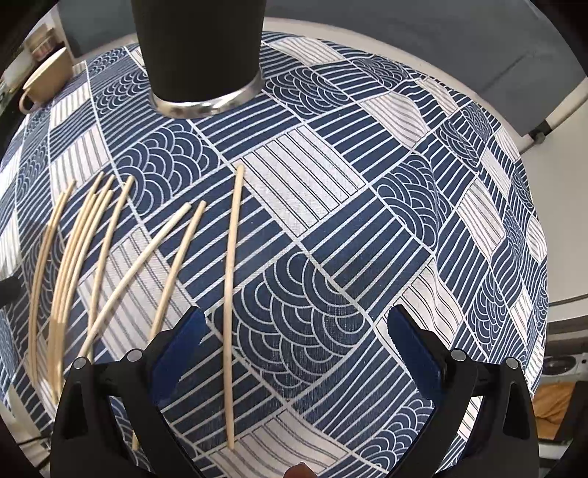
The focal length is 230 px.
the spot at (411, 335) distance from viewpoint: 8.2 cm.
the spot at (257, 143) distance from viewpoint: 15.8 cm.
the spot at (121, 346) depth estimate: 10.6 cm.
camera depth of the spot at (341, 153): 16.9 cm.
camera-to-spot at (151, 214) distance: 13.1 cm.
